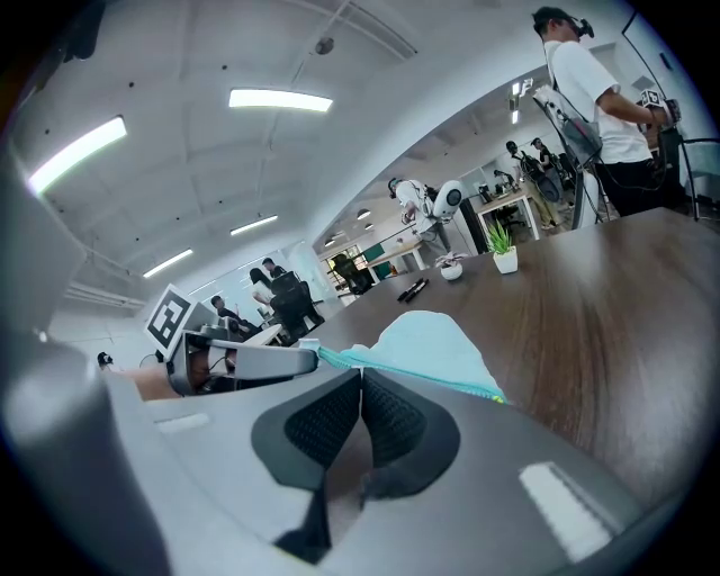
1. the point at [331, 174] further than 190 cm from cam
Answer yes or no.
yes
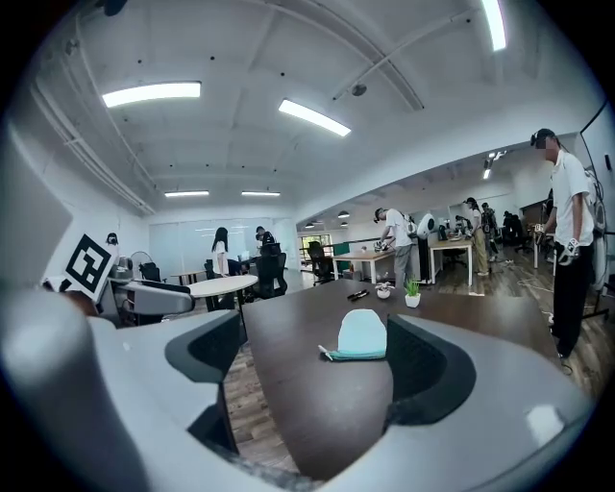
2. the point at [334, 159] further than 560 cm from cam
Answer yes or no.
no
